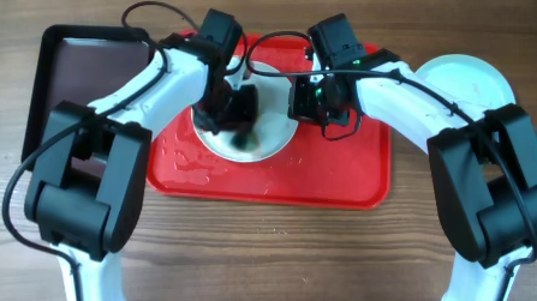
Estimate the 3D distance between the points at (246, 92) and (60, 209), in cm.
39.8
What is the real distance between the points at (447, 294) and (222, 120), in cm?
39.1
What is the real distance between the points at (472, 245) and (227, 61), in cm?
42.1
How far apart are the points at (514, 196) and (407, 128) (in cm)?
13.4
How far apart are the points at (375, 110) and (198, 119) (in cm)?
30.6
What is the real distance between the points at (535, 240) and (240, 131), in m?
0.45
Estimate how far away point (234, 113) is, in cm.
82.5
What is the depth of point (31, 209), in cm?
50.5
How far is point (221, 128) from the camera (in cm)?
84.1
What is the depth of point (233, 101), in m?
0.81
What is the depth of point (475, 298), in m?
0.59
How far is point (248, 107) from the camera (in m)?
0.83
